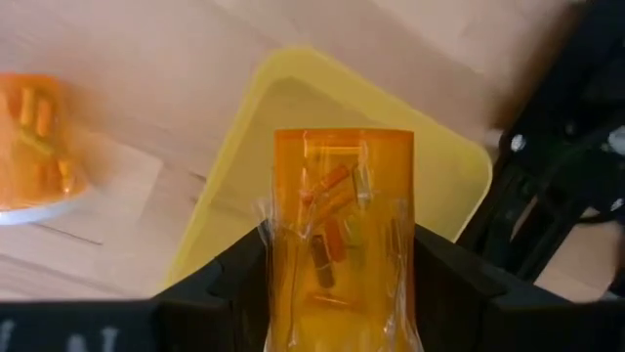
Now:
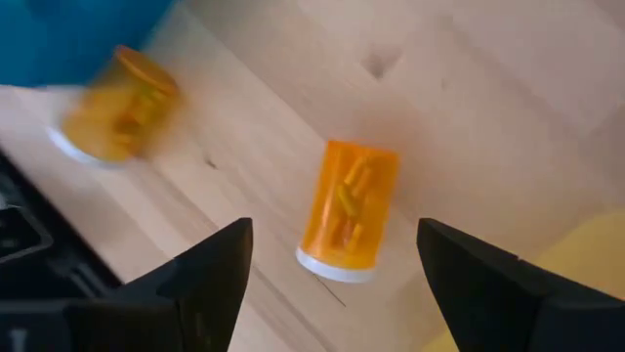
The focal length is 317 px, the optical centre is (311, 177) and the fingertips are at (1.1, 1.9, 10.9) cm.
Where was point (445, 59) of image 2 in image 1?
out of view
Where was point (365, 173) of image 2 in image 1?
[42, 107]
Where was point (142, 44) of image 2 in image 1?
out of view
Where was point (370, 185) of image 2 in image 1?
[53, 117]
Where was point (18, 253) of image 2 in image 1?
out of view
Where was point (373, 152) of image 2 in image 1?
[33, 80]
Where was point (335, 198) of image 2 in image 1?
[17, 143]
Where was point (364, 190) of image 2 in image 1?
[50, 125]
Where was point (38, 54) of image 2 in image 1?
out of view
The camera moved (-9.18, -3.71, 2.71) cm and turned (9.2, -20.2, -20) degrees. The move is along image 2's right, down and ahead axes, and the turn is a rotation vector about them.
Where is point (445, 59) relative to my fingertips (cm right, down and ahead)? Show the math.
Match in image 1: out of view, so can't triangulate
Depth ≈ 17.5 cm
Right of the camera = (x − centre x) × depth ÷ focal length = (445 − 311) × 17.5 ÷ 317 = 7.4 cm
Down from the camera = (y − centre y) × depth ÷ focal length = (59 − 177) × 17.5 ÷ 317 = -6.5 cm
Offset = (right, down, depth) − fingertips = (7.4, -6.5, 17.5) − (1.1, 1.9, 10.9) = (6.3, -8.4, 6.6) cm
Between the fingers? no
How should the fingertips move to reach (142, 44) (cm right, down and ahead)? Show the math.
Match in image 1: out of view, so can't triangulate
Depth ≈ 20.7 cm
Right of the camera ≈ -11.2 cm
Down from the camera ≈ -8.8 cm
Offset = (right, down, depth) − fingertips = (-11.2, -8.8, 20.7) − (1.1, 1.9, 10.9) = (-12.3, -10.7, 9.8) cm
Between the fingers? no
